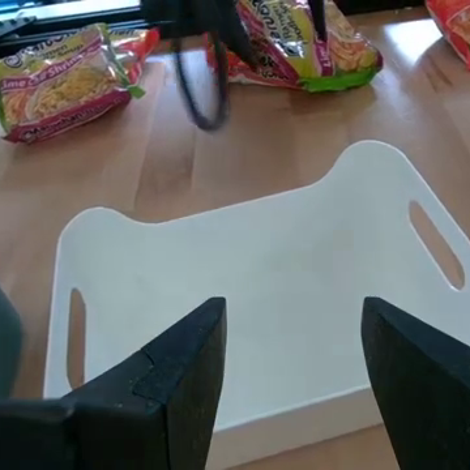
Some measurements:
What is the depth value of the white tray at (263, 282) (cm)?
29.1

